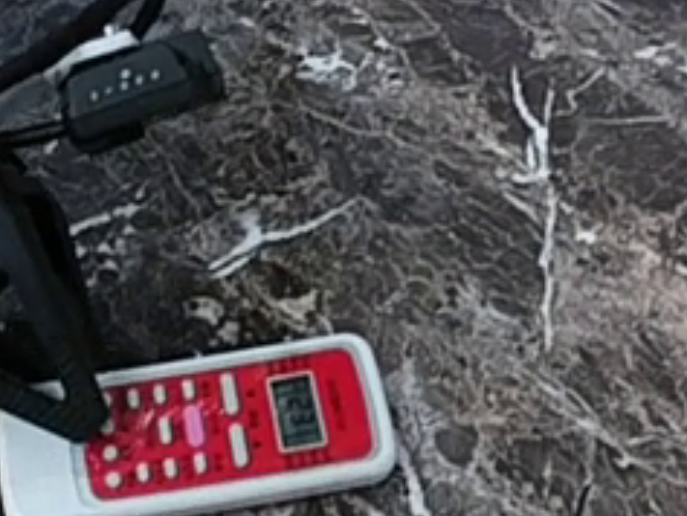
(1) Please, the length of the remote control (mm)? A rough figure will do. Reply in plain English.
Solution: The longest measurement of the remote control is around 134mm.
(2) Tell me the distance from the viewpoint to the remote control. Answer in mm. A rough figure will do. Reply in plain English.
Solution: The remote control sits 331mm from the camera.
